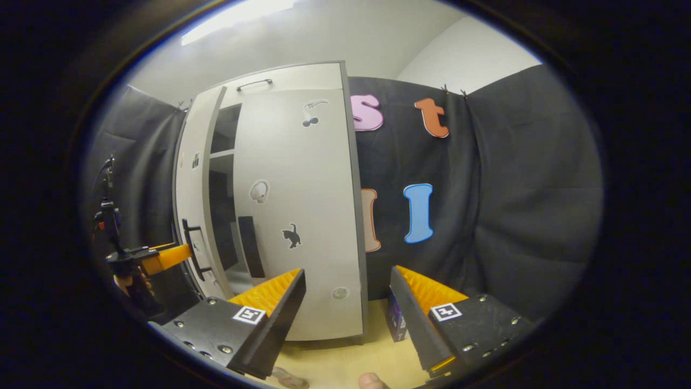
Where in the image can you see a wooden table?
(334, 356)

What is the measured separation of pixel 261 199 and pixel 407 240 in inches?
25.94

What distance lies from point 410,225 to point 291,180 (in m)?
0.591

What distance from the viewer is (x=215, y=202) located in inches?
20.95

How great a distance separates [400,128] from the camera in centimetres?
72.4

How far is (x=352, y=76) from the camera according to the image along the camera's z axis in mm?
756

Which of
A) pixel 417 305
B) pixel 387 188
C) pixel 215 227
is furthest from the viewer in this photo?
pixel 387 188

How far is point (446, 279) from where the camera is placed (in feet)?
2.556

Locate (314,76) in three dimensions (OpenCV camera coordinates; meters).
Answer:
(-0.092, -0.406, 0.381)

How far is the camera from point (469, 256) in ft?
2.483

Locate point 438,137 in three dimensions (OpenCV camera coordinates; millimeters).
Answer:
(463, -348, 731)

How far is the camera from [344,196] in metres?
0.375

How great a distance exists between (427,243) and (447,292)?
2.519 feet

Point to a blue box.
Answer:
(397, 319)

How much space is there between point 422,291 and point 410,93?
1.028m

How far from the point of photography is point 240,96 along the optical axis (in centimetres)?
35.7

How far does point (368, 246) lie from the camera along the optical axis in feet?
2.411

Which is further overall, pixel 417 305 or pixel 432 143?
pixel 432 143

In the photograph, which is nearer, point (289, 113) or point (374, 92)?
point (289, 113)
